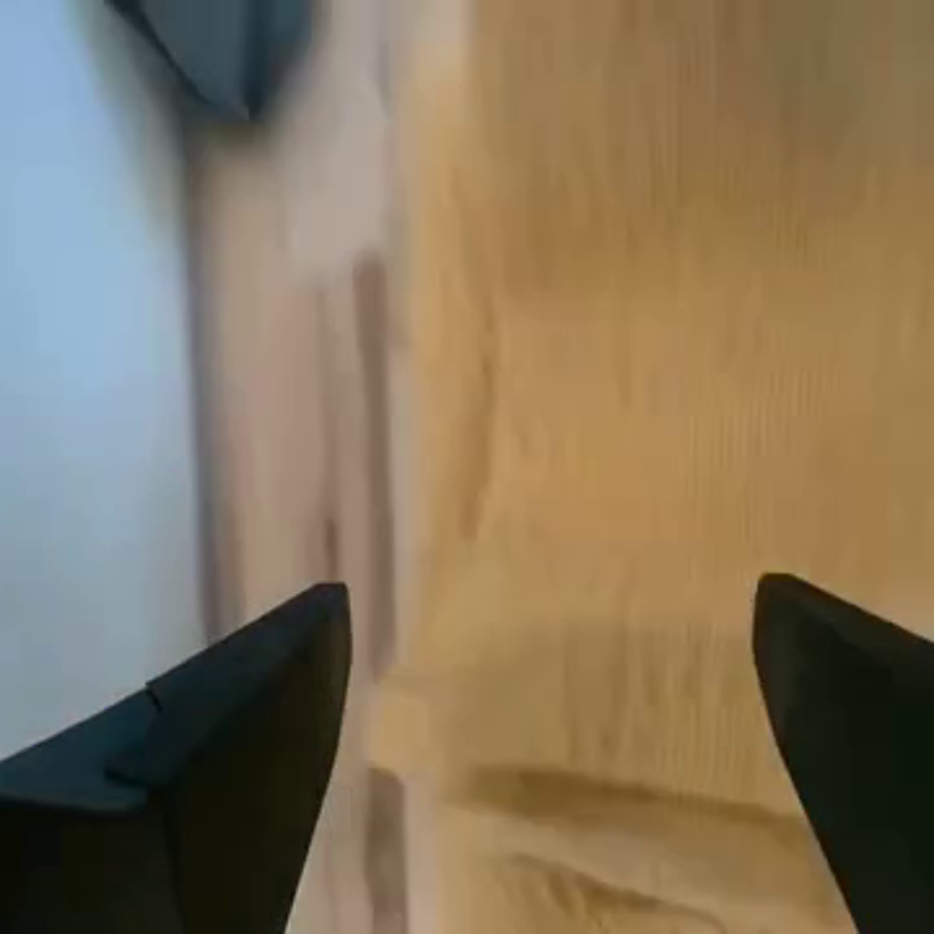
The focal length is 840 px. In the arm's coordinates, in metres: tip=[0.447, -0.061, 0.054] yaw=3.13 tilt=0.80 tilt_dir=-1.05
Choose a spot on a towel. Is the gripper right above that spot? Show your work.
Towel: at (738, 390)
Spot straight below the gripper: (681, 662)
Offset right in the image ≈ 0.015 m
Offset up in the image ≈ 0.052 m
Image right, in the arm's axes = (cos(yaw), sin(yaw)) = (cos(3.13), sin(3.13)) = (-1.000, 0.012)
Image up, in the arm's axes = (-sin(yaw), cos(yaw)) = (-0.012, -1.000)
Move = offset right * image right + offset up * image up = 0.015 * (-1.000, 0.012) + 0.052 * (-0.012, -1.000) = (-0.016, -0.052) m
New position = tip + move = (0.447, -0.061) + (-0.016, -0.052) = (0.431, -0.113) m
Distance to move = sqrt((-0.016)^2 + (-0.052)^2) = 0.054 m
Lined up (within 0.02 m)? 0.054 >= 0.02, so no
